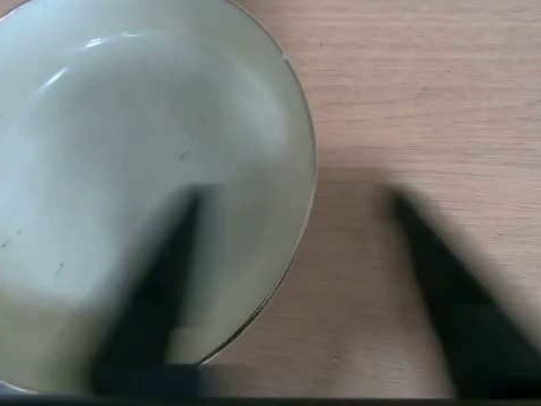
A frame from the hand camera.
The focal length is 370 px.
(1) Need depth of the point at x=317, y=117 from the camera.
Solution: About 0.157 metres
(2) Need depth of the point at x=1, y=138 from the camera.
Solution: About 0.154 metres
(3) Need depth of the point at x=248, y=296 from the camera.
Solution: About 0.142 metres
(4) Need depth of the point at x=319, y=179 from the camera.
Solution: About 0.152 metres
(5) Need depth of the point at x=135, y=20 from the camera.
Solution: About 0.158 metres
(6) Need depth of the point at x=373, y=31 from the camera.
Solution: About 0.163 metres
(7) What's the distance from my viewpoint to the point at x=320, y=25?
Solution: About 0.166 metres
